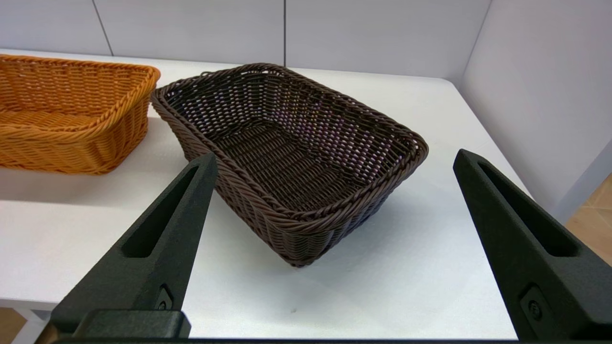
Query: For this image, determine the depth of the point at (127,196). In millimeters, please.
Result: 351 millimeters
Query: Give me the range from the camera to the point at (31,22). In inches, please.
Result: 26 inches
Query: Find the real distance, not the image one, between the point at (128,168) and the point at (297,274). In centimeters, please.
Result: 26 centimeters
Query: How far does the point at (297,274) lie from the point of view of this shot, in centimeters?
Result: 28 centimeters
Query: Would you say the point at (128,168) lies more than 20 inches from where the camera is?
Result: Nope
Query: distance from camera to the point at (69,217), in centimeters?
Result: 32 centimeters
